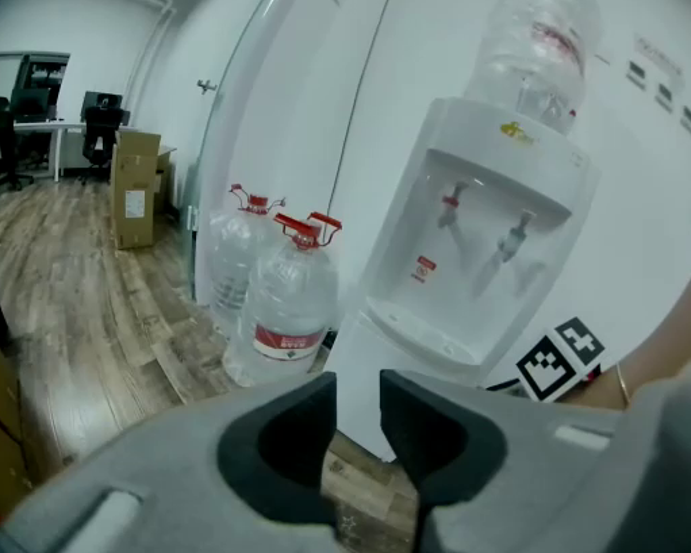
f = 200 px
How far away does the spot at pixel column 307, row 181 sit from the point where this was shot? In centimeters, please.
71.6 centimeters
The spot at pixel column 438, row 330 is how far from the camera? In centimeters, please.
36.0 centimeters
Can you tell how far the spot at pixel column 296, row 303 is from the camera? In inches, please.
19.3 inches
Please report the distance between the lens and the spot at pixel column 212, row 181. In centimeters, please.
61.2 centimeters
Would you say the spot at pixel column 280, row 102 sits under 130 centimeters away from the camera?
yep
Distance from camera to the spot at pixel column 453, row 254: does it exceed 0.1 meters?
yep
